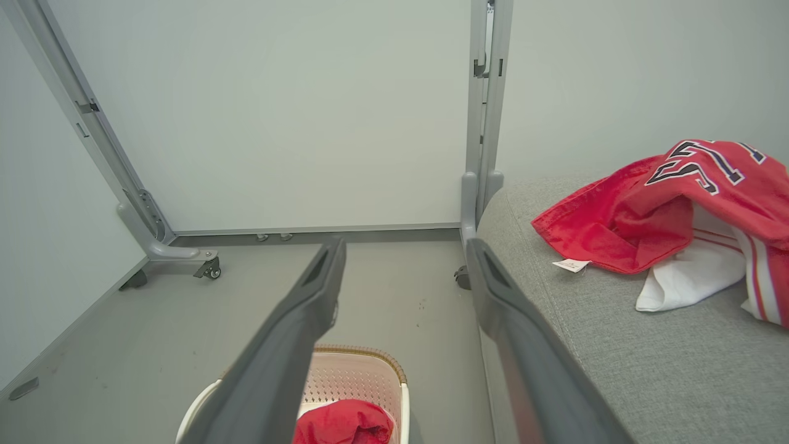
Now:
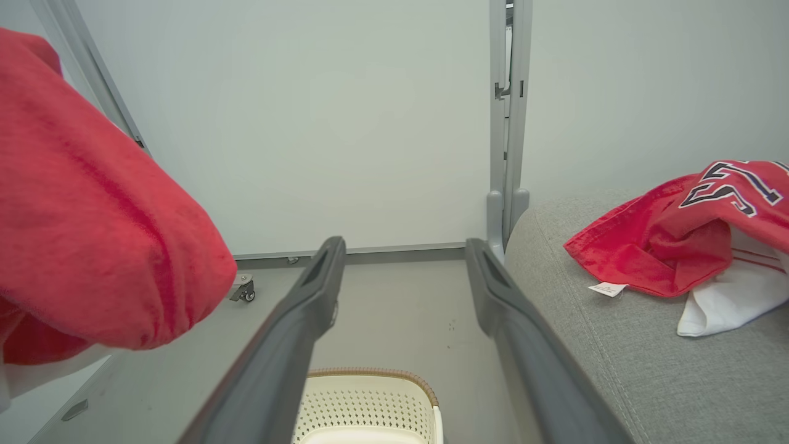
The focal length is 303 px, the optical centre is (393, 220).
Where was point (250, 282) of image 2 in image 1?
[215, 259]
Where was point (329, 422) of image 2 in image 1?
hidden
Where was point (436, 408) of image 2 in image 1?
[404, 385]
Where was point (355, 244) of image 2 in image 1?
[328, 223]
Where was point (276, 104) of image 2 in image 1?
[244, 70]
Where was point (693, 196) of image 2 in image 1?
[659, 173]
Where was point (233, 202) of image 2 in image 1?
[198, 174]
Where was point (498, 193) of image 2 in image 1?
[473, 175]
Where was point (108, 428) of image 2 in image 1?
[61, 406]
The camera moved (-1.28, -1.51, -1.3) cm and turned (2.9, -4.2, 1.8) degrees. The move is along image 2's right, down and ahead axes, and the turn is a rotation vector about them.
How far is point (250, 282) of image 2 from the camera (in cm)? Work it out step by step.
In image 1: (215, 259)
Lens distortion: small
Without the rotation = (215, 259) rotated by (-2.9, 4.2, -1.8) degrees = (244, 278)
Parallax in x = 244 - 250 = -6 px, too small to triangulate
Depth by eye ≈ 91.5 cm
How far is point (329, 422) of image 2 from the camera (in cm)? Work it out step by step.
In image 1: hidden, so can't triangulate
Depth by eye ≈ 54.5 cm
